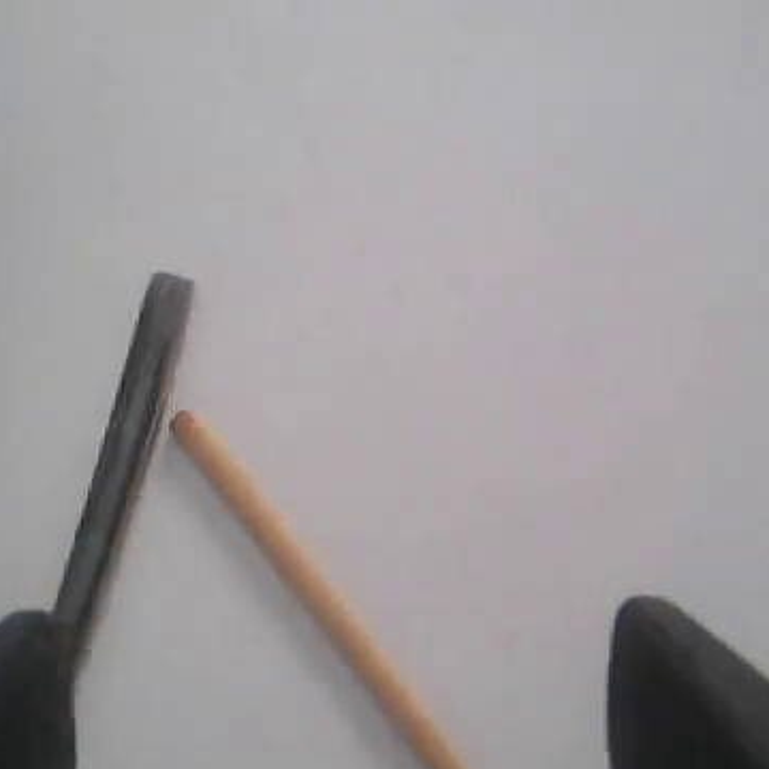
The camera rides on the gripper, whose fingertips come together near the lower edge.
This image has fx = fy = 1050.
the wooden chopstick near (374, 665) approach depth from the jaw tips: 0.12 m.
